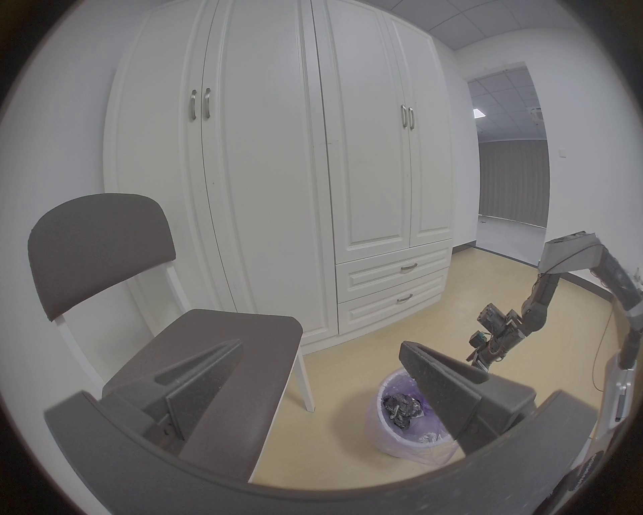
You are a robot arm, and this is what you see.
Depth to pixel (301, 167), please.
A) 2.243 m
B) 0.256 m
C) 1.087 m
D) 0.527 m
D)
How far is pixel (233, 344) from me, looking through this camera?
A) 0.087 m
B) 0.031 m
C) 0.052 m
A)
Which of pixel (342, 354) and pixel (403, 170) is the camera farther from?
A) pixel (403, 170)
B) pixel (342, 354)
B)
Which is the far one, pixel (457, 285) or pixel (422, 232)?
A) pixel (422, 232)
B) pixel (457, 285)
B)
